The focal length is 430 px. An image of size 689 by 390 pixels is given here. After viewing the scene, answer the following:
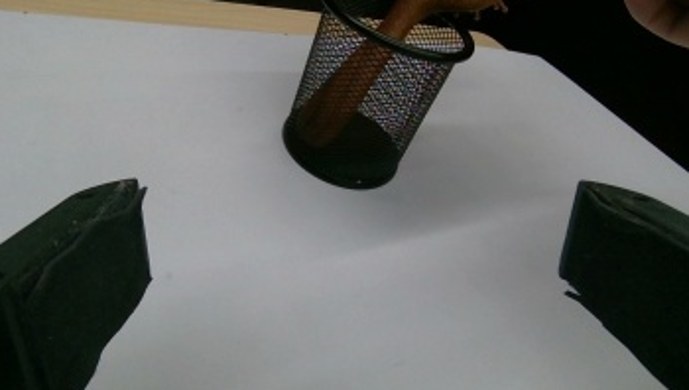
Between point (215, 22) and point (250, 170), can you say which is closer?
point (250, 170)

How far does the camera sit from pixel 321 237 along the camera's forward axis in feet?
0.765

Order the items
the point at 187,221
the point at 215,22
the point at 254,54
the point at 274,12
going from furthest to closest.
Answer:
the point at 274,12
the point at 215,22
the point at 254,54
the point at 187,221

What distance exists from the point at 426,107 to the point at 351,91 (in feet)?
0.155

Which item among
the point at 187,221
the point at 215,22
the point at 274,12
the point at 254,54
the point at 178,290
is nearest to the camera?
the point at 178,290

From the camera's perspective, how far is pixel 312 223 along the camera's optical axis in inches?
9.34

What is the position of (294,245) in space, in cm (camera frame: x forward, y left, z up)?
(22.2, 2.6, -2.6)

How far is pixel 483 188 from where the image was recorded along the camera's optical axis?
32.4 centimetres

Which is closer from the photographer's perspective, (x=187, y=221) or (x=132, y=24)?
(x=187, y=221)

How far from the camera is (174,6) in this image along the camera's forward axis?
38.4cm

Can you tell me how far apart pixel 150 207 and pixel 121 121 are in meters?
0.067

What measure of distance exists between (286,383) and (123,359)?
0.063 m

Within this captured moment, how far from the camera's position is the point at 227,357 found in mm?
170

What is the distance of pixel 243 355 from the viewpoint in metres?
0.173

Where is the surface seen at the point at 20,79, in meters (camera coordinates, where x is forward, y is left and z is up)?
(0.232, 0.183, 0.065)

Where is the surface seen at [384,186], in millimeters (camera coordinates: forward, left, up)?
(284, -26, 6)

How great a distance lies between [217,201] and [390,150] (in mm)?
108

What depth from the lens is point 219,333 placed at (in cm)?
17.6

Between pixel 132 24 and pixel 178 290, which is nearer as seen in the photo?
pixel 178 290

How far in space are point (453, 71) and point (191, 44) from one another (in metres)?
0.271

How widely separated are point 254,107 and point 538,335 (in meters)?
0.225

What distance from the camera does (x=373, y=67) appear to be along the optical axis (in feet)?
0.718

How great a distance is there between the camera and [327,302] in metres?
0.205
